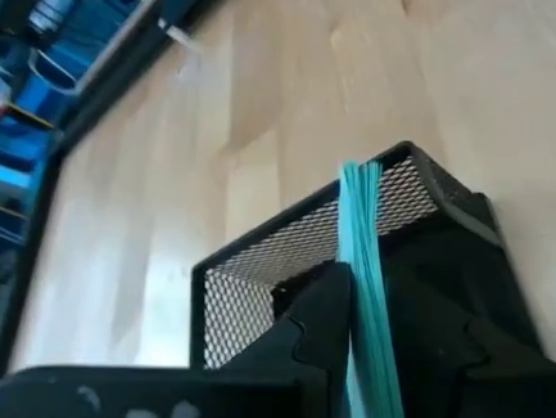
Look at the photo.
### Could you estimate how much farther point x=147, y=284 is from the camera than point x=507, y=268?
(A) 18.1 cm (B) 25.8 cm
(A)

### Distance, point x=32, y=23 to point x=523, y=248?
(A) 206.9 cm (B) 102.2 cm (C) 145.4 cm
(B)

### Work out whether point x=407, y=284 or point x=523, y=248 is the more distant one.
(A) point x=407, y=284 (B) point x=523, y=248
(B)

